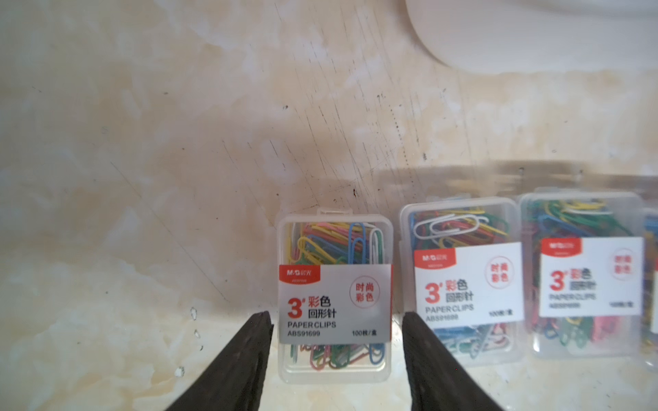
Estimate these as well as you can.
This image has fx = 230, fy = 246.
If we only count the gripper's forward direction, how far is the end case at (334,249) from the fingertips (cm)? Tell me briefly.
1.6 centimetres from the fingertips.

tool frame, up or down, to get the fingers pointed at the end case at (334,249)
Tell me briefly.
Go up.

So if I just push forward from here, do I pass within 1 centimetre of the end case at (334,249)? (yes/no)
no

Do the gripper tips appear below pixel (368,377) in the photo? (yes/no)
No.

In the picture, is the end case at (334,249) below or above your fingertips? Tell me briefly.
In the picture, the end case at (334,249) is above the fingertips.

